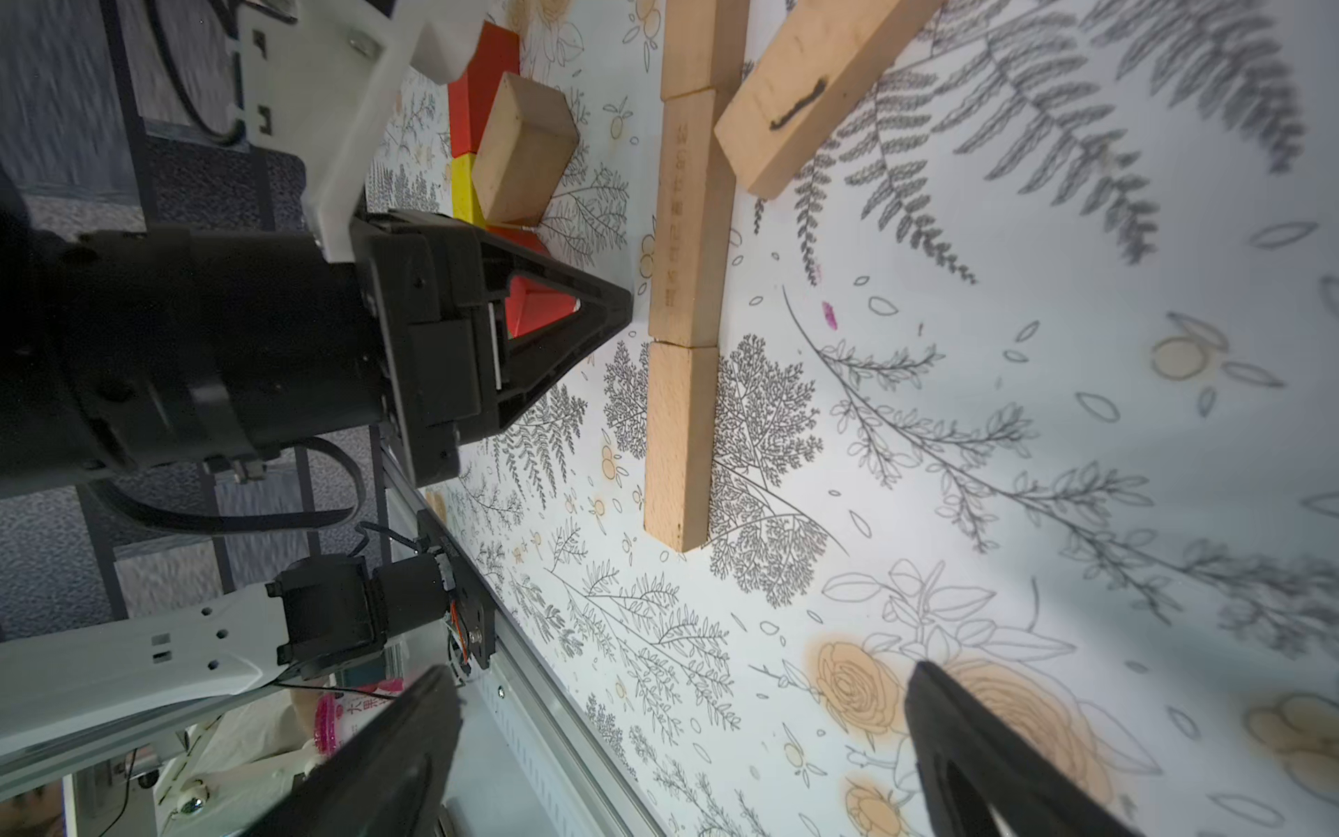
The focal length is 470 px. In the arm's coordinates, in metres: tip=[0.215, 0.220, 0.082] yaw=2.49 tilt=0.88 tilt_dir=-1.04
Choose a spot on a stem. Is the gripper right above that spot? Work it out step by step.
Stem: at (685, 305)
Spot straight below the gripper: (859, 571)
Error right in the image: about -0.060 m
Error up in the image: about 0.076 m
Image right, in the arm's axes = (cos(yaw), sin(yaw)) = (cos(2.49), sin(2.49)) = (-0.795, 0.606)
Image up, in the arm's axes = (-sin(yaw), cos(yaw)) = (-0.606, -0.795)
Move = error right * image right + error up * image up = -0.060 * (-0.795, 0.606) + 0.076 * (-0.606, -0.795) = (0.002, -0.097) m
New position = tip + move = (0.215, 0.220) + (0.002, -0.097) = (0.217, 0.123) m
Distance to move = sqrt(0.002^2 + (-0.097)^2) = 0.097 m
Lined up (within 0.02 m)? 0.097 >= 0.02, so no
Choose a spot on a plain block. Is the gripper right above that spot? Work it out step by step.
Plain block: at (524, 155)
Spot straight below the gripper: (859, 571)
Error right in the image: about -0.161 m
Error up in the image: about 0.143 m
Image right, in the arm's axes = (cos(yaw), sin(yaw)) = (cos(2.49), sin(2.49)) = (-0.795, 0.606)
Image up, in the arm's axes = (-sin(yaw), cos(yaw)) = (-0.606, -0.795)
Move = error right * image right + error up * image up = -0.161 * (-0.795, 0.606) + 0.143 * (-0.606, -0.795) = (0.041, -0.211) m
New position = tip + move = (0.215, 0.220) + (0.041, -0.211) = (0.256, 0.009) m
Distance to move = sqrt(0.041^2 + (-0.211)^2) = 0.215 m
Lined up (within 0.02 m)? 0.215 >= 0.02, so no
